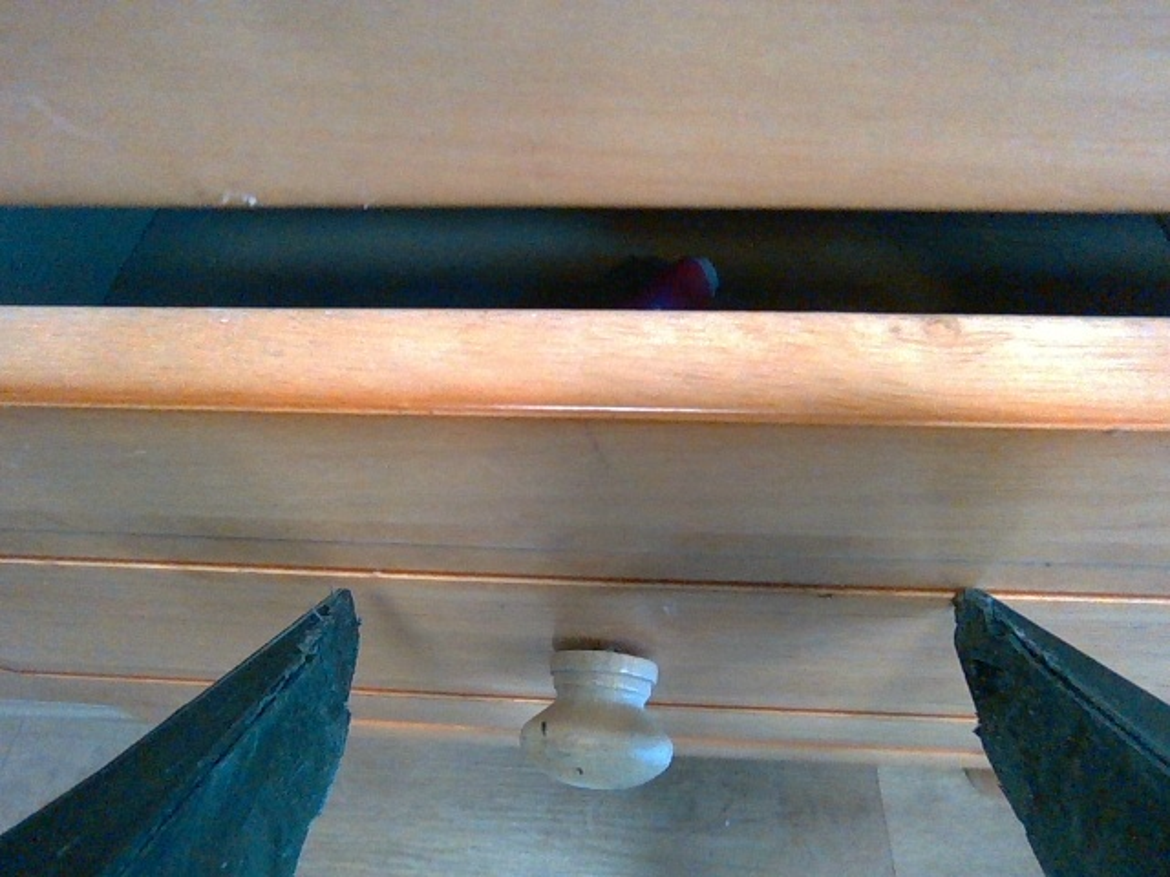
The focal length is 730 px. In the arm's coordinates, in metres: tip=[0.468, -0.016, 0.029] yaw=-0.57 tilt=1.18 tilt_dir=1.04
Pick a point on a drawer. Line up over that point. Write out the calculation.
Drawer: at (585, 364)
Going straight down, the gripper lands at: (643, 610)
Offset right in the image ~ -0.004 m
Offset up in the image ~ 0.005 m
Image right, in the arm's axes = (cos(yaw), sin(yaw)) = (cos(-0.57), sin(-0.57)) = (0.842, -0.540)
Image up, in the arm's axes = (-sin(yaw), cos(yaw)) = (0.540, 0.842)
Move = offset right * image right + offset up * image up = -0.004 * (0.842, -0.540) + 0.005 * (0.540, 0.842) = (-0.001, 0.006) m
Target = tip + move = (0.468, -0.016) + (-0.001, 0.006) = (0.467, -0.010) m
Length of the move = sqrt((-0.001)**2 + 0.006**2) = 0.006 m
Lined up before moving (within 0.02 m)? 0.006 < 0.02, so yes
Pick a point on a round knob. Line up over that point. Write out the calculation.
Round knob: at (596, 720)
Going straight down, the gripper lands at: (643, 610)
Offset right in the image ~ -0.008 m
Offset up in the image ~ -0.008 m
Image right, in the arm's axes = (cos(yaw), sin(yaw)) = (cos(-0.57), sin(-0.57)) = (0.842, -0.540)
Image up, in the arm's axes = (-sin(yaw), cos(yaw)) = (0.540, 0.842)
Move = offset right * image right + offset up * image up = -0.008 * (0.842, -0.540) + (-0.008) * (0.540, 0.842) = (-0.011, -0.002) m
Target = tip + move = (0.468, -0.016) + (-0.011, -0.002) = (0.457, -0.018) m
Length of the move = sqrt((-0.011)**2 + (-0.002)**2) = 0.011 m
Lined up before moving (within 0.02 m)? 0.011 < 0.02, so yes
